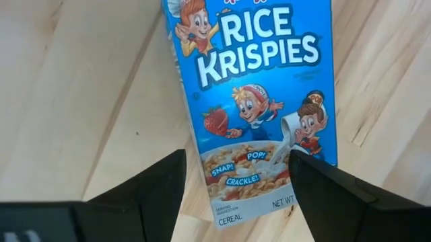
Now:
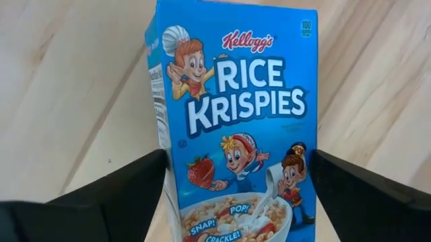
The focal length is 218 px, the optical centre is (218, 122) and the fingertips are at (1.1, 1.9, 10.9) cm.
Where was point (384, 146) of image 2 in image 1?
[395, 97]
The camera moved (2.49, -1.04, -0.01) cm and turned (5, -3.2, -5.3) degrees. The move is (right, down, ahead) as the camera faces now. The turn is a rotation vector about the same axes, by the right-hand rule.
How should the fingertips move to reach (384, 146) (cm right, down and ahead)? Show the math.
Match in image 1: (395, 97)
Lens distortion: small
Corrected for the turn = (395, 97) rotated by (-5, 3.2, 5.3) degrees = (416, 133)
Parallax in x = 416 − 384 = 32 px
Pixels from centre = 416 − 218 = 198 px
Depth = (focal length × move right − pixels from centre × move ahead) / parallax = (218 × 2.49 − 198 × (-0.01)) / 32 = (542.82 − (-1.98)) / 32 = 544.8 / 32 = 17.0 cm
Right of the camera ≈ 13.1 cm
Down from the camera ≈ 1.9 cm
Offset = (right, down, depth) − fingertips = (13.1, 1.9, 17.0) − (1.1, 1.9, 10.9) = (12.0, 0.0, 6.1) cm
Would closing now pinch that exact spot? no
